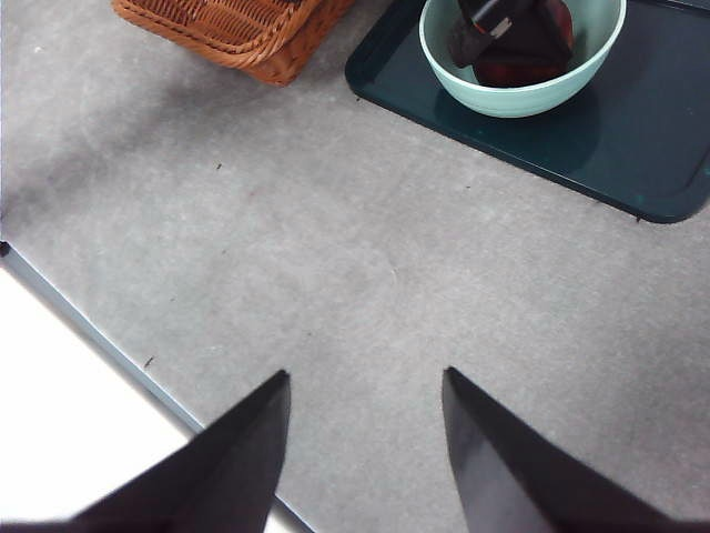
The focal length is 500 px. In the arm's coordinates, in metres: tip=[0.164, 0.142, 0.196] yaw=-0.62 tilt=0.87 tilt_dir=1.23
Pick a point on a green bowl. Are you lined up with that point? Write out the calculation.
Green bowl: pixel (597, 19)
Where the gripper would land if lowered straight down: (460, 456)
Gap right in the picture ≈ 0.109 m
Gap up in the picture ≈ 0.248 m
Picture right, in the arm's axes = (cos(yaw), sin(yaw)) = (cos(-0.62), sin(-0.62)) = (0.814, -0.581)
Picture up, in the arm's axes = (-sin(yaw), cos(yaw)) = (0.581, 0.814)
Move = gap right * picture right + gap up * picture up = 0.109 * (0.814, -0.581) + 0.248 * (0.581, 0.814) = (0.233, 0.139) m
Goal = tip + move = (0.164, 0.142) + (0.233, 0.139) = (0.397, 0.281) m
Distance to move = sqrt(0.233^2 + 0.139^2) = 0.271 m
Lined up (within 0.02 m)? 0.271 >= 0.02, so no
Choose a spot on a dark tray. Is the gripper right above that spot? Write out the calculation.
Dark tray: pixel (627, 143)
Where the gripper would land if lowered straight down: (460, 456)
Gap right in the picture ≈ 0.118 m
Gap up in the picture ≈ 0.180 m
Picture right, in the arm's axes = (cos(yaw), sin(yaw)) = (cos(-0.62), sin(-0.62)) = (0.814, -0.581)
Picture up, in the arm's axes = (-sin(yaw), cos(yaw)) = (0.581, 0.814)
Move = gap right * picture right + gap up * picture up = 0.118 * (0.814, -0.581) + 0.180 * (0.581, 0.814) = (0.201, 0.078) m
Goal = tip + move = (0.164, 0.142) + (0.201, 0.078) = (0.365, 0.220) m
Distance to move = sqrt(0.201^2 + 0.078^2) = 0.216 m
Lined up (within 0.02 m)? 0.216 >= 0.02, so no
